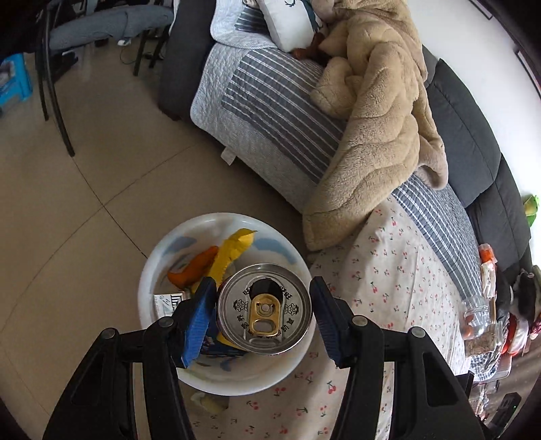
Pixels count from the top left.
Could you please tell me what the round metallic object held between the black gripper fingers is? A drink can
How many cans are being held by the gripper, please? One
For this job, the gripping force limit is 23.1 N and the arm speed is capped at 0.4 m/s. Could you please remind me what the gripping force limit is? 23.1 N
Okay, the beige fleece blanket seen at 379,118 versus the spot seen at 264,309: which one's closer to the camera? the spot seen at 264,309
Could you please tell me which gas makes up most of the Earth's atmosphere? Nitrogen
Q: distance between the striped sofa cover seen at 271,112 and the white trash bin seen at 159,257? approximately 40.5 centimeters
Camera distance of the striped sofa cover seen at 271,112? approximately 42.6 centimeters
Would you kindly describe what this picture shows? A black gripper holds a can over a round white bin with some litter in it, next to a sofa with striped covers and a fluffy blanket and a table with a floral cloth.
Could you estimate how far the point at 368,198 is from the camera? approximately 32.4 centimeters
